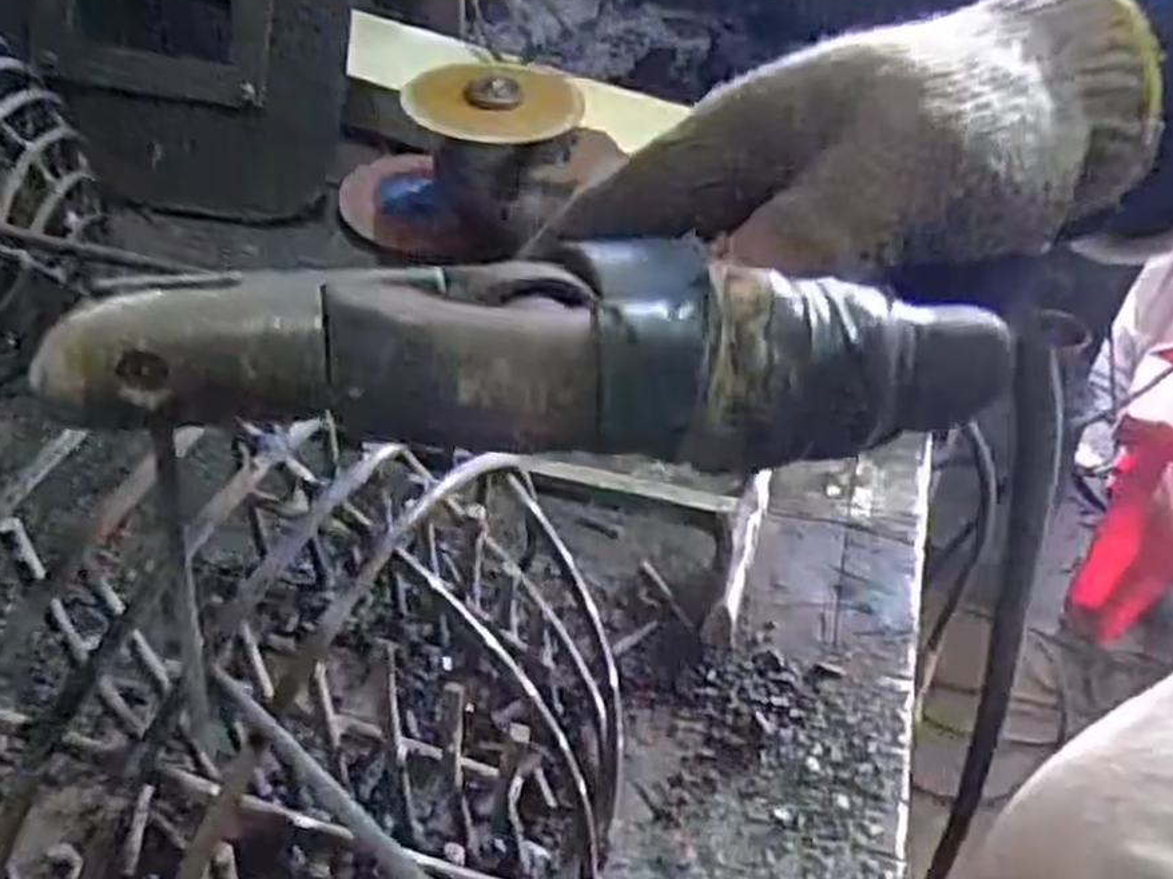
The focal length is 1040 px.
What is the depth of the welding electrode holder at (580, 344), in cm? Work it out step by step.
Edge pixels: (67, 313), (1008, 380)
Physical size ~ 16.6 cm
Size in pixels = sqrt((1008 - 67)**2 + (380 - 313)**2) = 943 px
Depth = focal length * physical size / size in pixels = 1040 * 16.6 / 943 = 18.3 cm
